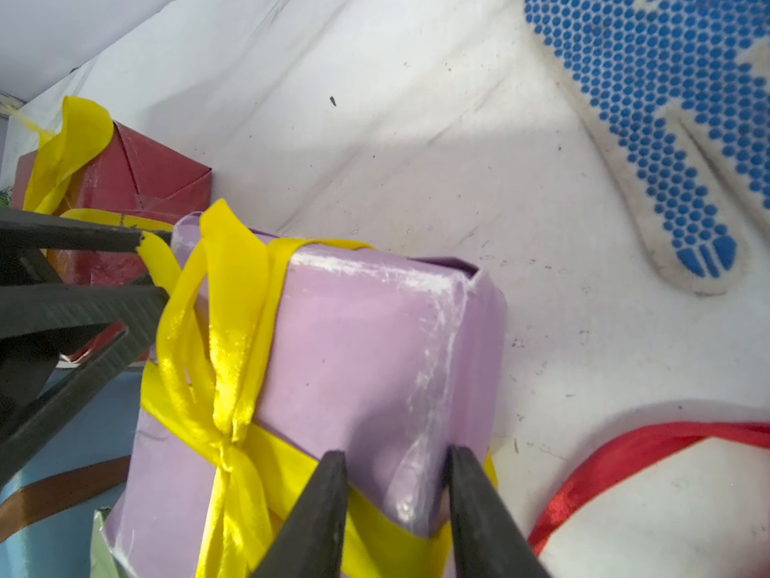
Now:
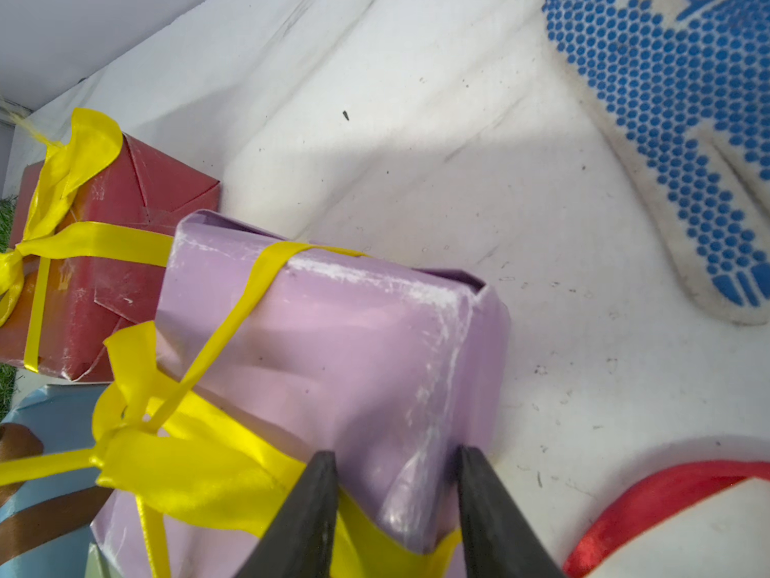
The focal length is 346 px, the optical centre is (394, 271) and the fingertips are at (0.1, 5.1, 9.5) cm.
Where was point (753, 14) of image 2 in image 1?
out of view
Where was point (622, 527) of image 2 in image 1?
[588, 485]
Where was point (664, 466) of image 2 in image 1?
[629, 429]
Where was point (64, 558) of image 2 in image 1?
[70, 530]
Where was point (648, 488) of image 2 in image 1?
[614, 449]
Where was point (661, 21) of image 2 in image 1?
[633, 3]
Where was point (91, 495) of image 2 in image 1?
[95, 472]
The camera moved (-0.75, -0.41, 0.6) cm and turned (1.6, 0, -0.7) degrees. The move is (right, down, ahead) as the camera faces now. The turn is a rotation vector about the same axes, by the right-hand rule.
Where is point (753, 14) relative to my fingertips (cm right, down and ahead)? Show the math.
Match in image 1: out of view, so can't triangulate
Estimated depth ≈ 12.2 cm
Right of the camera ≈ 12.8 cm
Down from the camera ≈ -8.5 cm
Offset = (right, down, depth) - fingertips = (12.8, -8.5, 12.2) - (0.1, 5.1, 9.5) = (12.7, -13.6, 2.7) cm
If I closed now, would that point be between the fingertips? no
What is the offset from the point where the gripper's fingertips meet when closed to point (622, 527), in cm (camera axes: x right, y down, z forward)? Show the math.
Match in image 1: (588, 485)
Lens distortion: small
Without the rotation = (588, 485) rotated by (-1.6, 0, 0.7) degrees = (589, 501)
Parallax in x = 589 - 622 = -33 px
Pixels from centre = 589 - 394 = 195 px
Depth = (focal length · move right - pixels from centre · move ahead) / parallax = (346 · (-0.75) - 195 · 0.6) / (-33) = (-259.5 - 117) / (-33) = -376.5 / (-33) = 11.4 cm
Right of the camera ≈ 7.5 cm
Down from the camera ≈ 7.9 cm
Offset = (right, down, depth) - fingertips = (7.5, 7.9, 11.4) - (0.1, 5.1, 9.5) = (7.4, 2.8, 1.9) cm
If I closed now, would that point be between the fingertips? no
